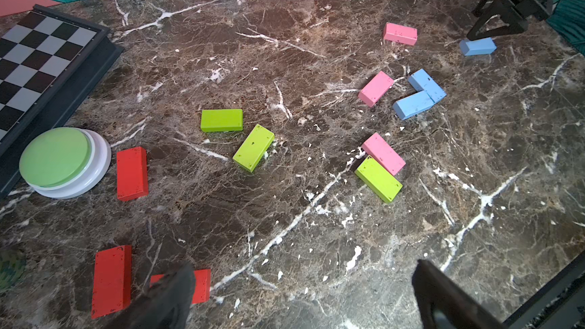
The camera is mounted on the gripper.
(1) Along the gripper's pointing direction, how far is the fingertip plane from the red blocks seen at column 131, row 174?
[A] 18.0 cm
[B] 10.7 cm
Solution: [A]
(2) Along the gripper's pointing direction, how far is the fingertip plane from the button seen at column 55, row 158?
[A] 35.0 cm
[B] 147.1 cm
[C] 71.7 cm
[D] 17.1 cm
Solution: [D]
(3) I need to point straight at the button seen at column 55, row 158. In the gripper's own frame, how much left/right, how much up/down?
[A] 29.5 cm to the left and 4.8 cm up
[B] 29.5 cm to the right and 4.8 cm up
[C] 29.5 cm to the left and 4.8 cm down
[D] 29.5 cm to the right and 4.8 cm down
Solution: [C]
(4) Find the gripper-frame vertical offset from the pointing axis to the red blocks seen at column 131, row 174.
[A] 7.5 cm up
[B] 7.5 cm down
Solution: [B]
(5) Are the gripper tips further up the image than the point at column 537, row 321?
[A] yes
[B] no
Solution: [A]
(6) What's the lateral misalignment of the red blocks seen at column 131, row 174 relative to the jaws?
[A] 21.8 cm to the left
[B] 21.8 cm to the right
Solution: [A]
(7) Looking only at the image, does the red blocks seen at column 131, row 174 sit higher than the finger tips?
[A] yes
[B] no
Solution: [A]
